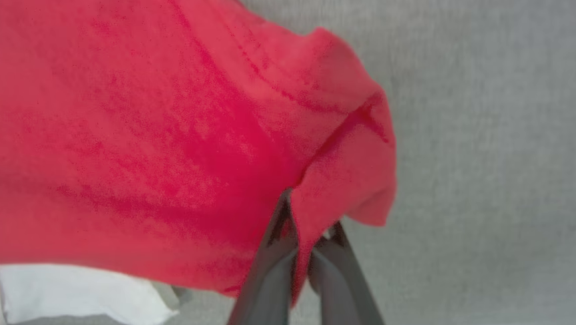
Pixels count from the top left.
Tell me the distance from the viewpoint to pixel x=429, y=56. Reply in plain English.
Seen from the camera, pixel x=429, y=56 lies at a depth of 5.0 inches.
Guess how far pixel x=62, y=130 is from the lens. Reply in plain English.
Pixel x=62, y=130 appears at a camera distance of 6.2 inches.
I'd like the distance from the camera to pixel x=368, y=59. Reply in plain English.
In camera coordinates, pixel x=368, y=59 has a depth of 5.0 inches.
